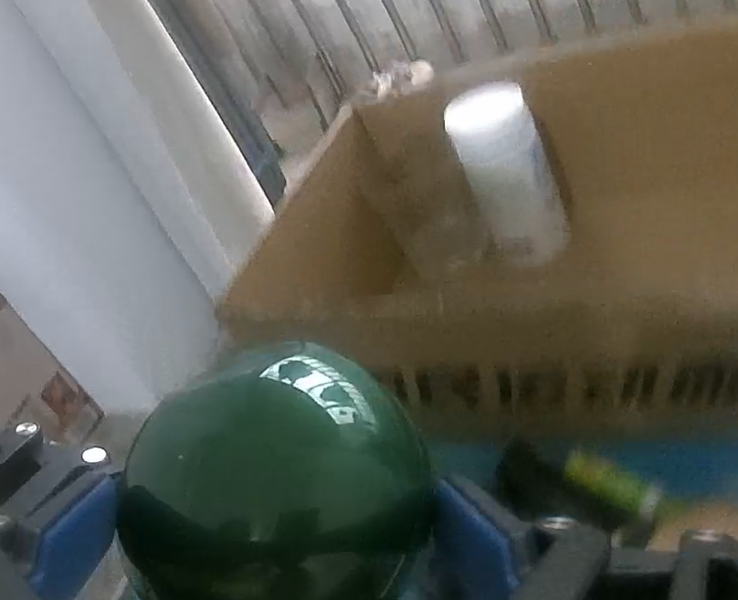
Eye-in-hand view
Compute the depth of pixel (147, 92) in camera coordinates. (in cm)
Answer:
about 114.8 centimetres
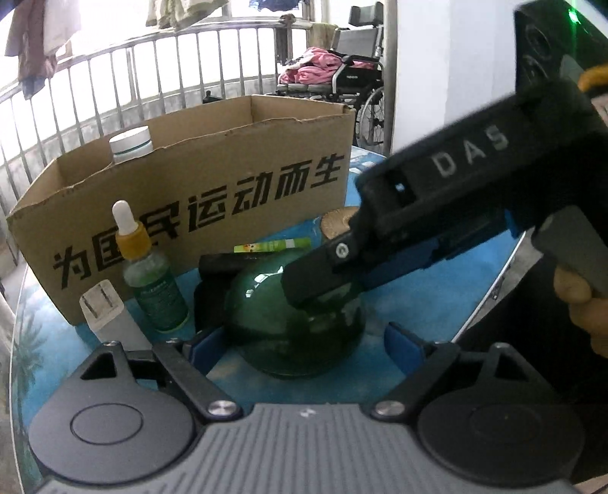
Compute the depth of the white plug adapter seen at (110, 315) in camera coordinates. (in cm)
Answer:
about 14.0 centimetres
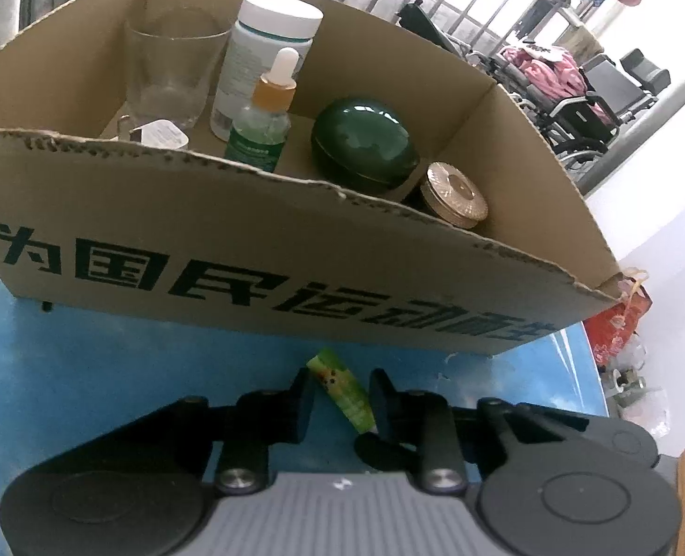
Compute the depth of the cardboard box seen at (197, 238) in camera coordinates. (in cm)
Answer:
about 9.4 centimetres
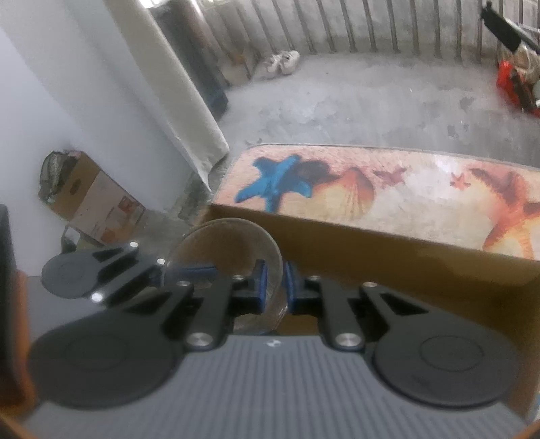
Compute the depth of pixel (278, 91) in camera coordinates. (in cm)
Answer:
about 144.7 centimetres
